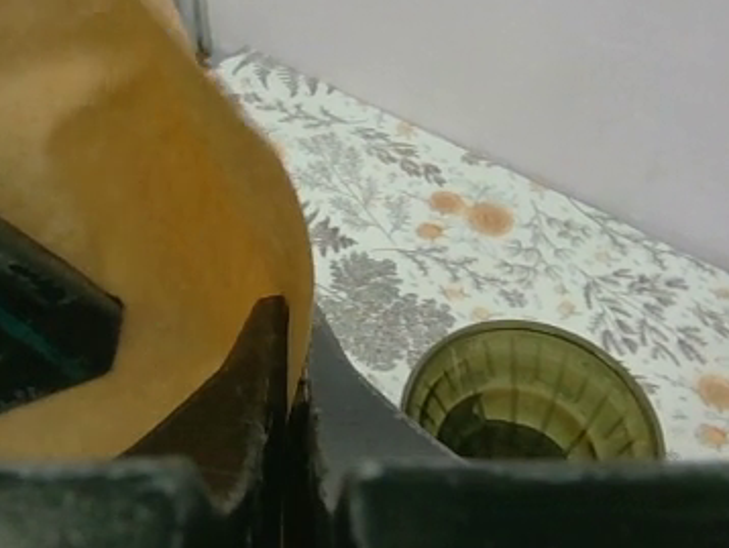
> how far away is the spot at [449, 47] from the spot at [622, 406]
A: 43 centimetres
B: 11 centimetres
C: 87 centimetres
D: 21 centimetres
A
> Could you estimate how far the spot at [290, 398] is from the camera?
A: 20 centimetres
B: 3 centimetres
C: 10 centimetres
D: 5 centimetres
C
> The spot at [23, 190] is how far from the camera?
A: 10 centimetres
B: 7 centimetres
A
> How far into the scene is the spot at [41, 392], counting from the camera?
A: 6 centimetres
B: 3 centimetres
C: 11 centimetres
C
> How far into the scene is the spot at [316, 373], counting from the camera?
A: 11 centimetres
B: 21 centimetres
A
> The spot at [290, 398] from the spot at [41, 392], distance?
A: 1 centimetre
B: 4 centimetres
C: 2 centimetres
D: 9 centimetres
B
